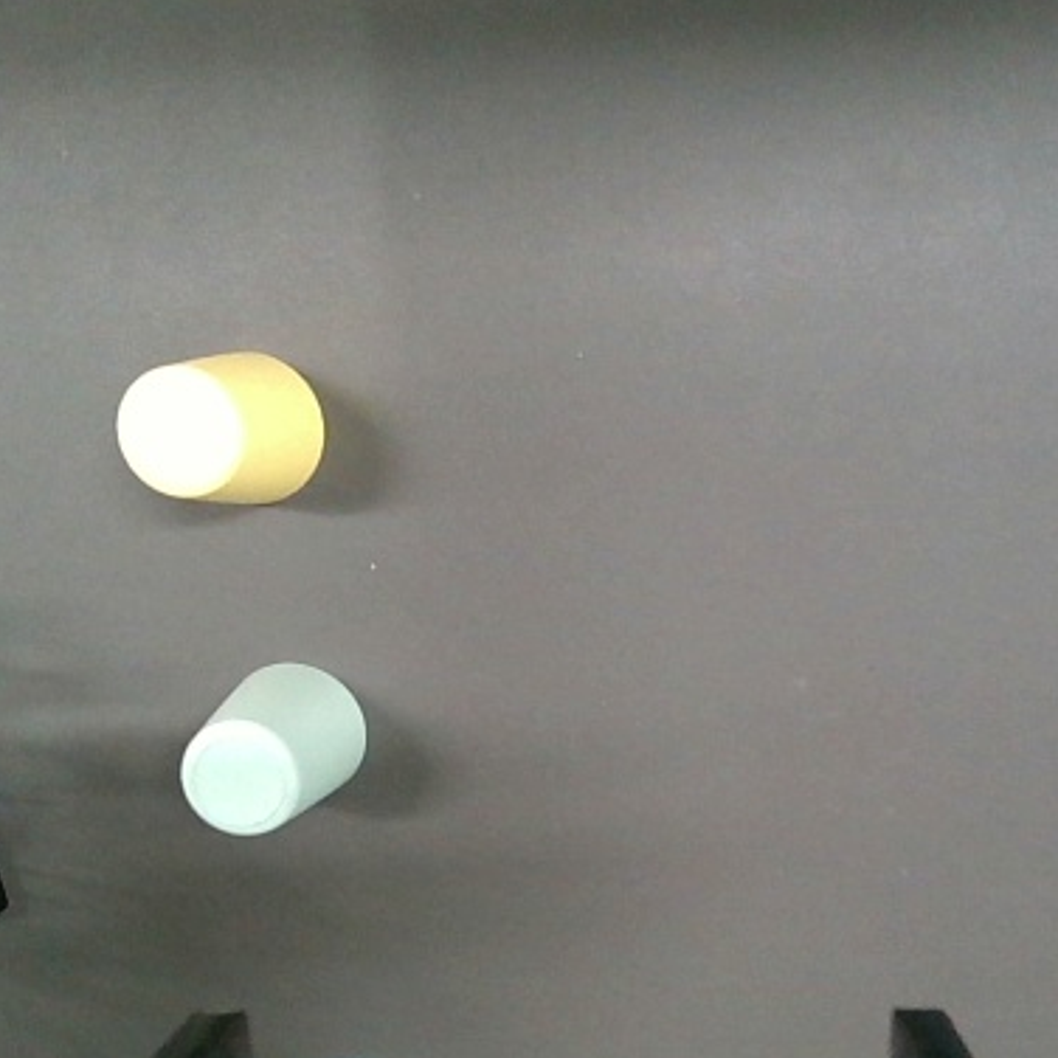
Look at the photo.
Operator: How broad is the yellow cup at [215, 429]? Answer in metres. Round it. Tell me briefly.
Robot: The yellow cup at [215, 429] has a width of 0.07 m.
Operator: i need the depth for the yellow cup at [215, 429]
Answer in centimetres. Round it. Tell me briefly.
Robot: The camera sees the yellow cup at [215, 429] at a depth of 47 cm.
